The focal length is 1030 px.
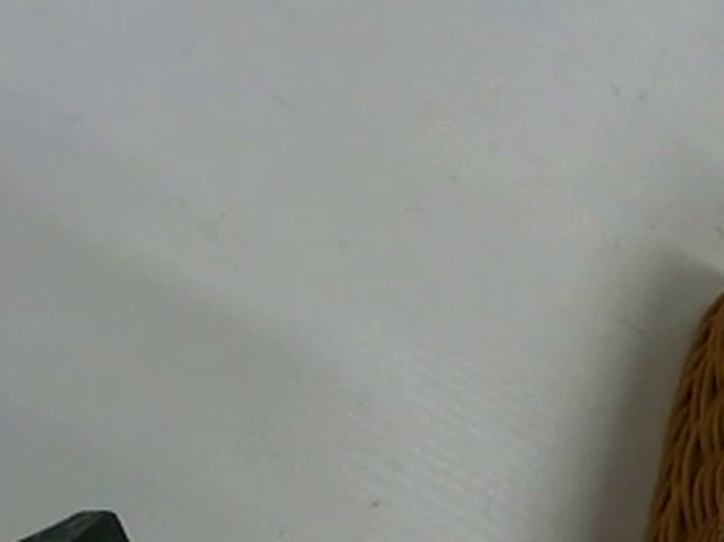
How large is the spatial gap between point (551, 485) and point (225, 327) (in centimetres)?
10.4

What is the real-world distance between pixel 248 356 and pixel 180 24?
0.355 ft

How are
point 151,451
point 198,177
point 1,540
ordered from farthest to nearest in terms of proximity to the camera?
point 198,177 → point 151,451 → point 1,540

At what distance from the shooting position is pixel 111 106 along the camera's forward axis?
0.991ft

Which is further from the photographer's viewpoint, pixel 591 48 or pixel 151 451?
pixel 591 48

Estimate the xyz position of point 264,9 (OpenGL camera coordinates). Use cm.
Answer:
(-2.9, 8.1, -34.0)

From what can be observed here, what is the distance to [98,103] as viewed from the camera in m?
0.301

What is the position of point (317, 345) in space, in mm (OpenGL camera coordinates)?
(-12, -21, -288)

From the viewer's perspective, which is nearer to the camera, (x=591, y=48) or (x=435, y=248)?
(x=435, y=248)

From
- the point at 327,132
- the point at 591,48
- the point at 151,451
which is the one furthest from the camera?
the point at 591,48

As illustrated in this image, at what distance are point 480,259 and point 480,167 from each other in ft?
0.116

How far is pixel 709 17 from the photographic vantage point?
0.431 m

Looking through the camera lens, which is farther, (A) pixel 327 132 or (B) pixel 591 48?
(B) pixel 591 48

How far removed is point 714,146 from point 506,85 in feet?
0.297

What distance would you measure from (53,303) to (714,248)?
229 mm

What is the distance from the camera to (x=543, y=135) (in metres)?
0.361

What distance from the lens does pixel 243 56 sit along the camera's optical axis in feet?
1.076

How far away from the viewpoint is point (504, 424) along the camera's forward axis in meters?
0.298

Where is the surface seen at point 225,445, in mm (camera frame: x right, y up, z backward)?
(-35, -45, -264)

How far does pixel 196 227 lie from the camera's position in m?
0.292

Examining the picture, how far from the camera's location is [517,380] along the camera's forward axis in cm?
30.7

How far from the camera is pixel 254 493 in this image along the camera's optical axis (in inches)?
10.25

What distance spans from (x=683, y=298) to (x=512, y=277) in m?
0.068
